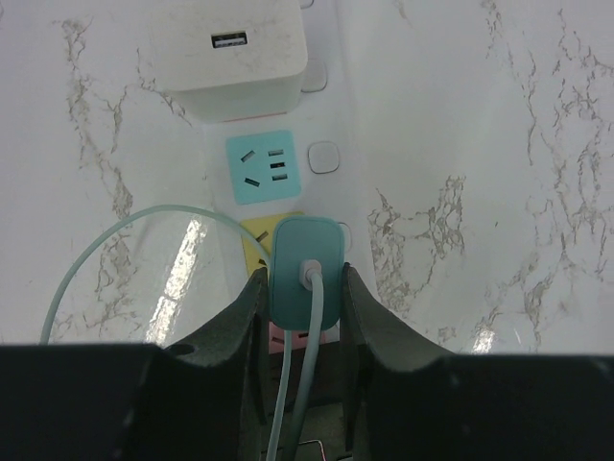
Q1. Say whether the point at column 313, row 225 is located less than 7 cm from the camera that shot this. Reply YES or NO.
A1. NO.

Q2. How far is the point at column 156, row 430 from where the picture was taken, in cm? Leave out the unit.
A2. 4.1

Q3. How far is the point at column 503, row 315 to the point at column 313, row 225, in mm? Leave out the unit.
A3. 170

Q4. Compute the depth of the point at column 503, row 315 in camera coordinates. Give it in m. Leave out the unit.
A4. 0.242

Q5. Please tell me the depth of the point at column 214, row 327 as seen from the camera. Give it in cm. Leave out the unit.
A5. 9.1

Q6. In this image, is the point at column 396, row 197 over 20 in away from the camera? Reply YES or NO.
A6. NO.

